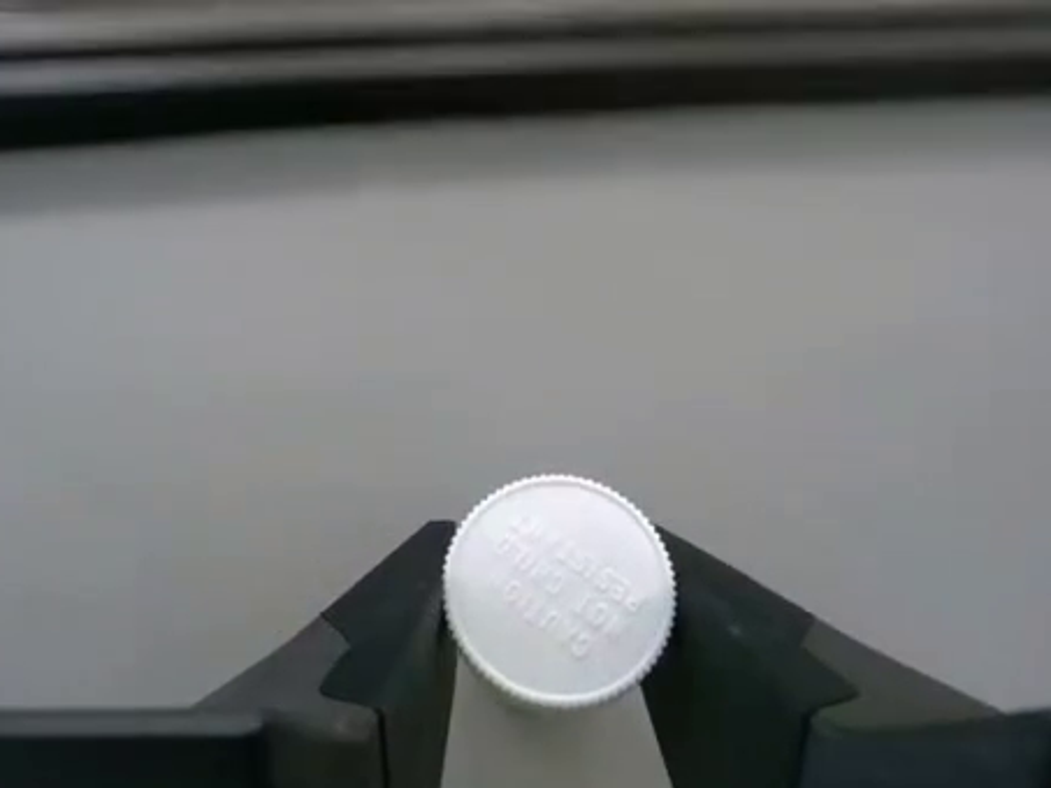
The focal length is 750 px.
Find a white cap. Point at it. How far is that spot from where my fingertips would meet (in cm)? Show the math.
Where the fingertips would meet: at (544, 555), depth ≈ 11.0 cm
White cap: at (560, 589), depth ≈ 8.5 cm
Ahead = object depth - fingertip depth = 8.5 - 11.0 = -2.5 cm
Right of the fingertips ≈ 0.0 cm
Down from the fingertips ≈ 0.0 cm
Total distance = √(ahead² + right² + down²) = √((-2.5)² + 0.0² + 0.0²) = 2.5 cm
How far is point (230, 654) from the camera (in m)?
0.14
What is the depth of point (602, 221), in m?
0.18
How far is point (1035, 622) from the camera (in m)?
0.15
